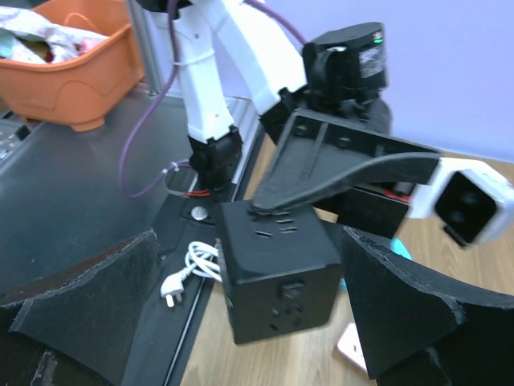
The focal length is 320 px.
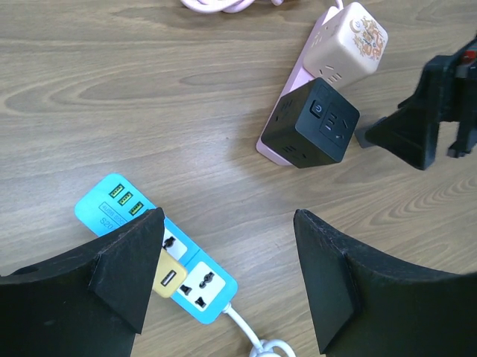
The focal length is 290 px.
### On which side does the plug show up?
right

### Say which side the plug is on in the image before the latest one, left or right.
left

